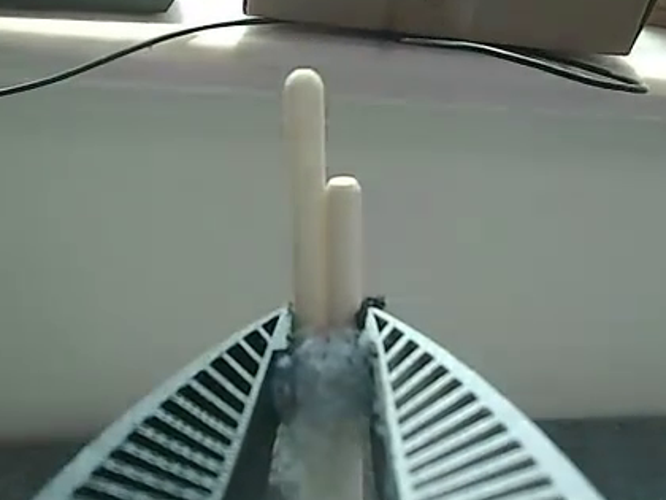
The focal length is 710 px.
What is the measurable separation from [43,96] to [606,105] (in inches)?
10.83

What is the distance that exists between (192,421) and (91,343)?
343 mm

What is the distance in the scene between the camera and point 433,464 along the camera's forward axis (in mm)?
93

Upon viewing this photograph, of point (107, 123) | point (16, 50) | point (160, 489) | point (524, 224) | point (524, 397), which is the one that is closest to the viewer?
point (160, 489)

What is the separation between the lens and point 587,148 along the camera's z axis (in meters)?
0.398

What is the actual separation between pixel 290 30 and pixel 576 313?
0.887ft

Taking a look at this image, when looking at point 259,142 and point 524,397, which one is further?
point 524,397

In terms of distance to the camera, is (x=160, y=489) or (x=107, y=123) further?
(x=107, y=123)

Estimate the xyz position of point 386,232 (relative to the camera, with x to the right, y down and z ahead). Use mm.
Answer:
(31, -10, 411)

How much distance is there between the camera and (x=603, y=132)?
1.283 feet

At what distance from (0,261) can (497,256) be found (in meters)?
0.281

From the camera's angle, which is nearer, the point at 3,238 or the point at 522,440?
the point at 522,440

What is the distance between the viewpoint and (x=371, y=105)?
354mm

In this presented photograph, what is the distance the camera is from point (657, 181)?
0.417m

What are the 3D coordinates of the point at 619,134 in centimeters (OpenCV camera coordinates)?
(15.7, -6.4, 39.3)

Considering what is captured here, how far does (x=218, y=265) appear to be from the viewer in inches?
16.03

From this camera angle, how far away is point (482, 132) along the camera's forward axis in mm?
383

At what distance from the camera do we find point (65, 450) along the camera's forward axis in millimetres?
451

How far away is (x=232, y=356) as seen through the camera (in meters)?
0.124

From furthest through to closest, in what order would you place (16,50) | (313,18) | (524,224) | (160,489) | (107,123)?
(524,224) > (107,123) > (313,18) > (16,50) > (160,489)

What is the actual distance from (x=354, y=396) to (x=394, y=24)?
239mm

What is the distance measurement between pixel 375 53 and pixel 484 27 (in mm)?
52

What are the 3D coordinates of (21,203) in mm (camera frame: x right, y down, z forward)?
(-160, -24, 368)
